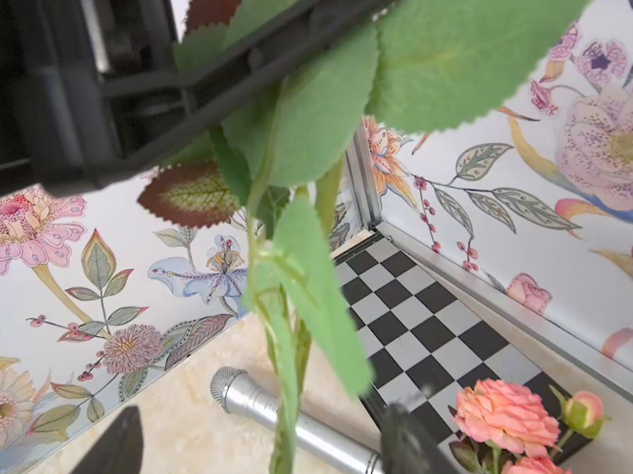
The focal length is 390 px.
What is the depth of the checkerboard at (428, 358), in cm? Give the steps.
True span ≈ 16.5 cm
Opposite edges: (375, 421), (470, 311)
Apparent span = √((470 − 375)² + (421 − 311)²) = 145 px
Distance = focal length × true span ÷ apparent span = 390 × 16.5 ÷ 145 = 44.4 cm
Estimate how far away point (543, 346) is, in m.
0.444
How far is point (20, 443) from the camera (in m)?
0.585
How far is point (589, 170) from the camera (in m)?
0.349
